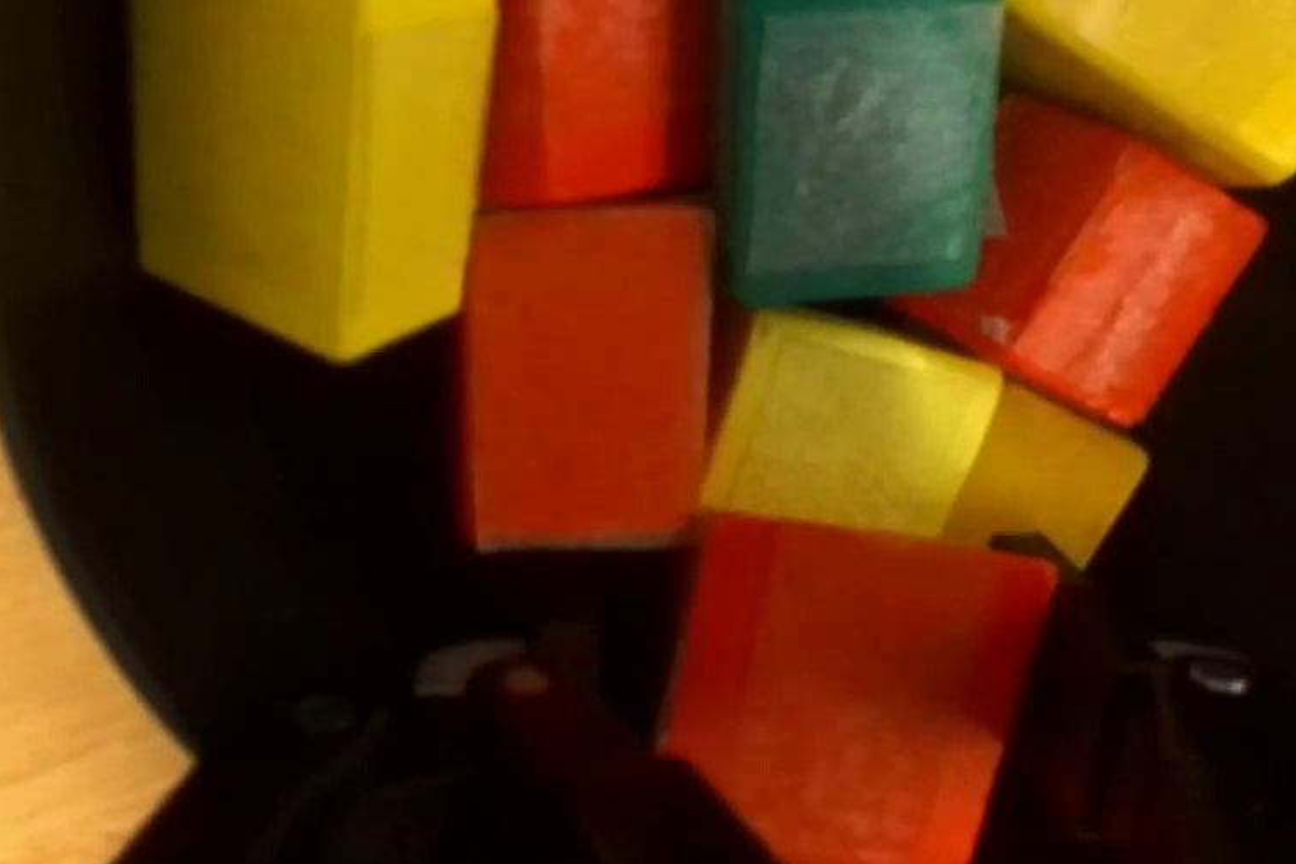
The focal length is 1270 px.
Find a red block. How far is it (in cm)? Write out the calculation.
Location: (857, 629)
Opposite edges: (677, 673), (1004, 739)
Size in pixels = √((1004 − 677)² + (739 − 673)²) = 334 px
Actual size ≈ 3.9 cm
Distance = focal length × actual size / size in pixels = 1270 × 3.9 / 334 = 14.8 cm
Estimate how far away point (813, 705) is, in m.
0.15
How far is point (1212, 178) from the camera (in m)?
0.15
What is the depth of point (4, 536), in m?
0.17
